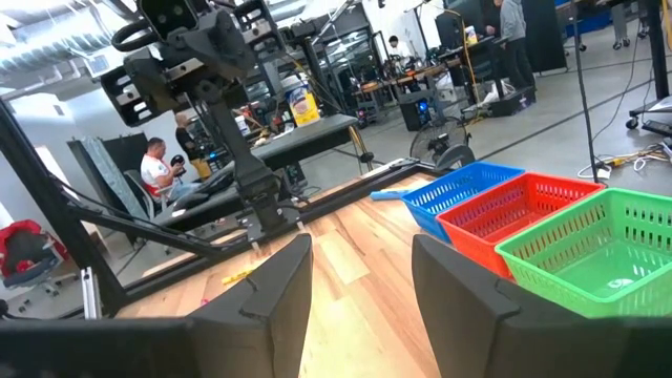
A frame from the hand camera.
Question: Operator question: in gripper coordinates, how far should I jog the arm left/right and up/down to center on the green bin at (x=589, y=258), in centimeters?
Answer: 26 centimeters to the right, 13 centimeters down.

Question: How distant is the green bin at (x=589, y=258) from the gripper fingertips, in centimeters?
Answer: Approx. 36 centimeters.

